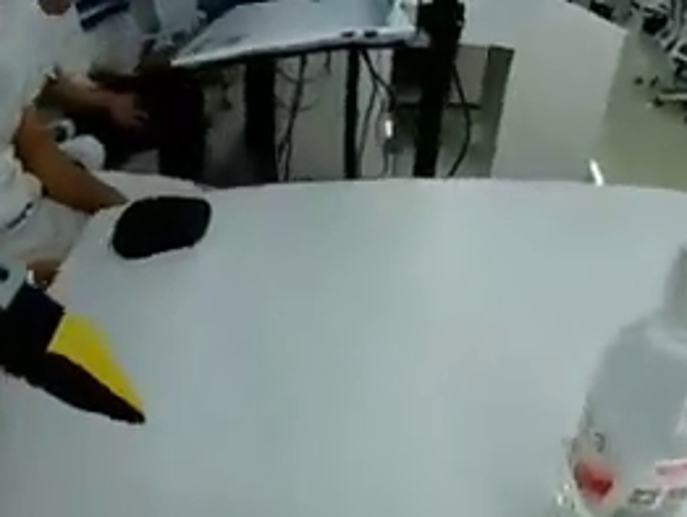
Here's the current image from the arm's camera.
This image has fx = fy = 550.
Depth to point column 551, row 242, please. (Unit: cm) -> Around 49 centimetres
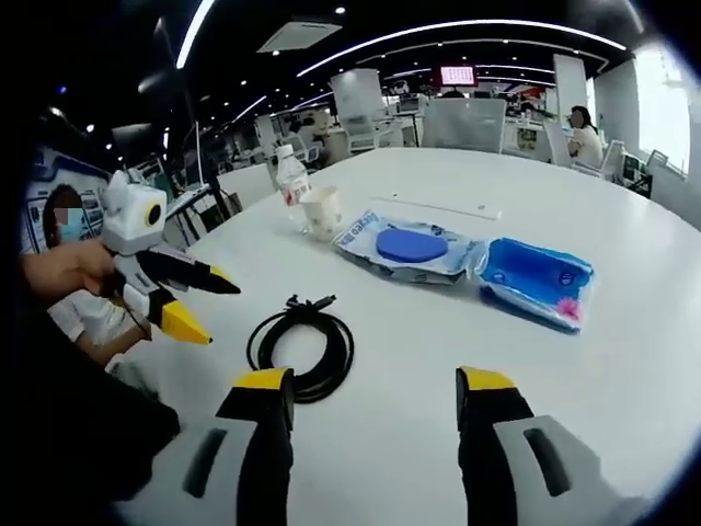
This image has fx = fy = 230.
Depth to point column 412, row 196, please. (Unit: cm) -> Around 52 centimetres
